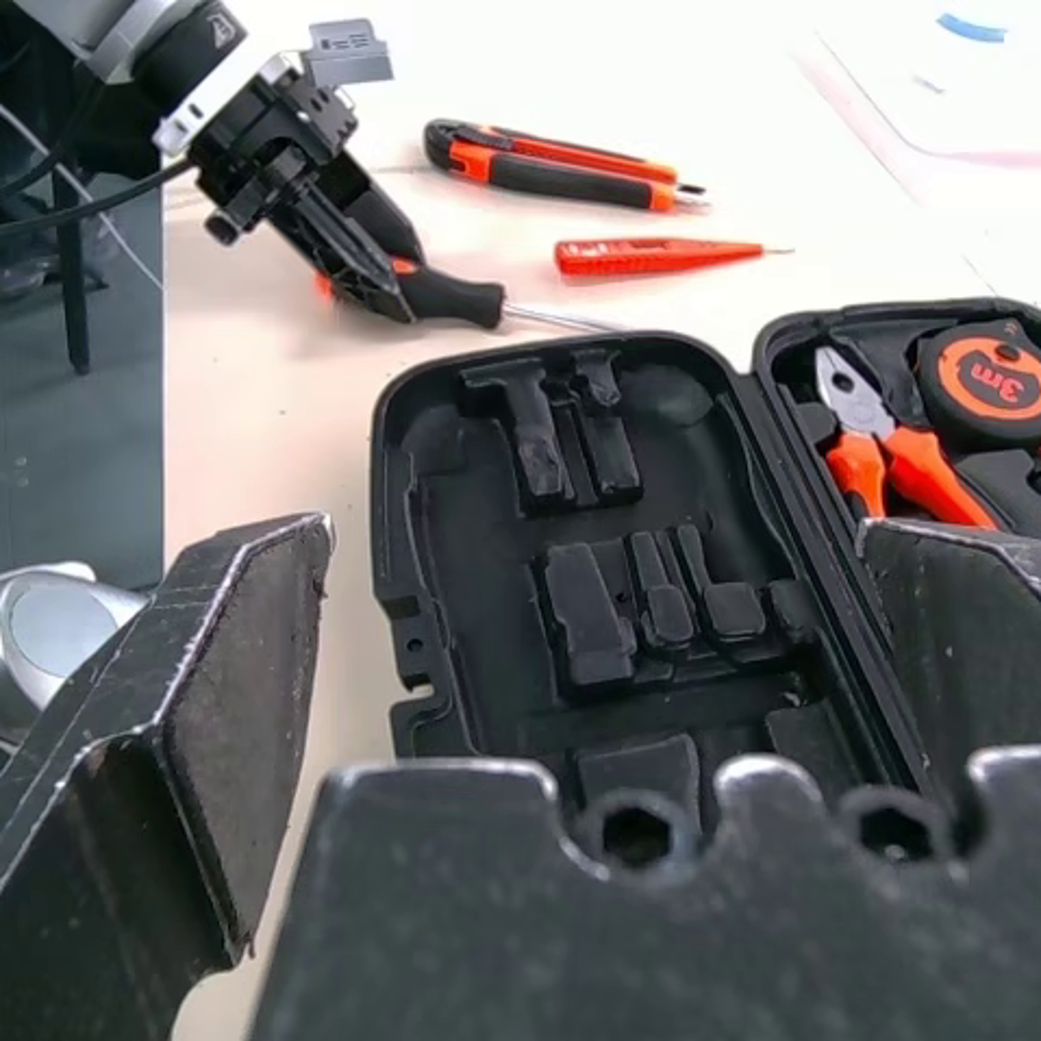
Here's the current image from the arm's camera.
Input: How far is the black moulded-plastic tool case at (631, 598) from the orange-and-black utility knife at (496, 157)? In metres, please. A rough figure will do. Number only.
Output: 0.27
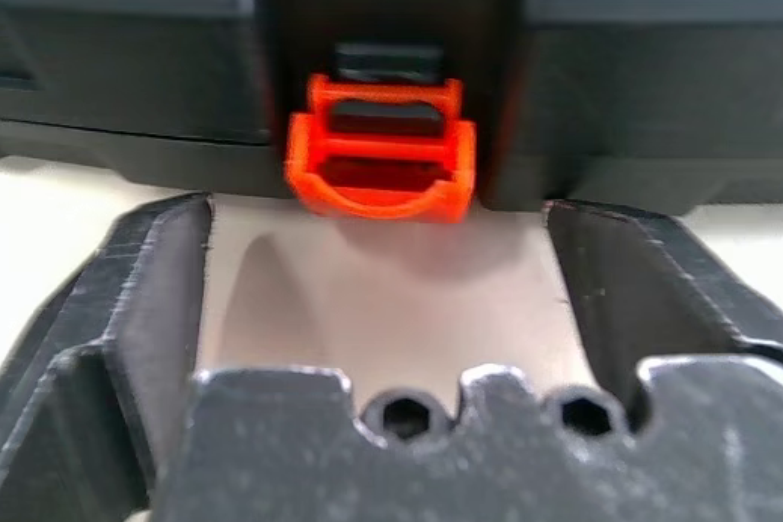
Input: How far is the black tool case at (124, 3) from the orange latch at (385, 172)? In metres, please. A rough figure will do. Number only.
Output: 0.05
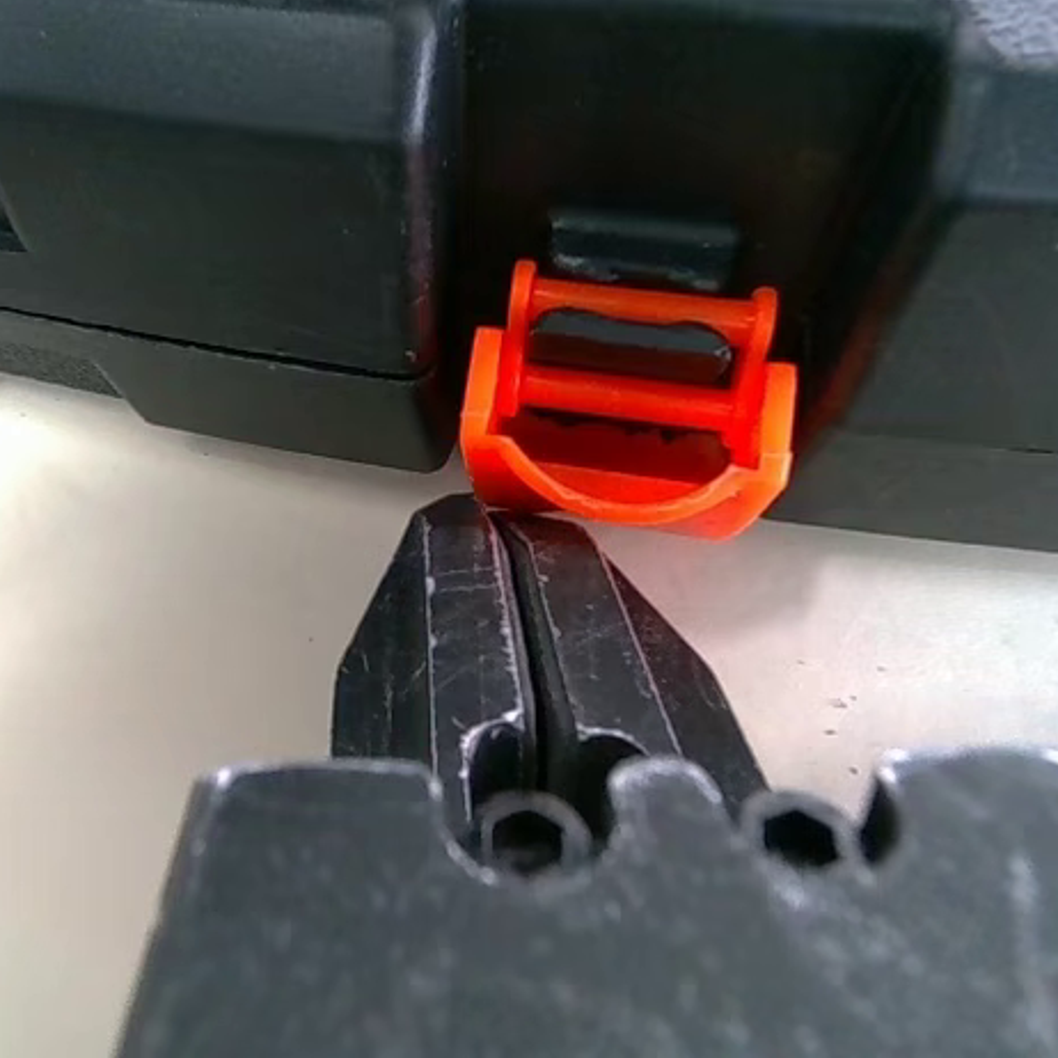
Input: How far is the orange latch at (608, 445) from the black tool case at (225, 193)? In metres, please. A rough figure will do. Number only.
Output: 0.04
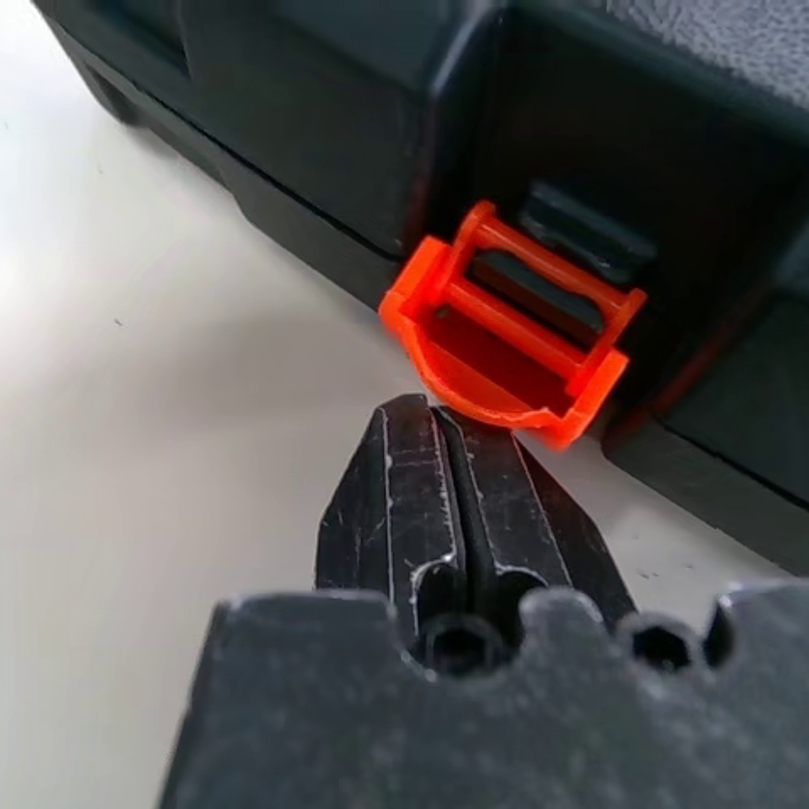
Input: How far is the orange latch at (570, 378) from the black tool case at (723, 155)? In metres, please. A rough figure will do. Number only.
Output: 0.03
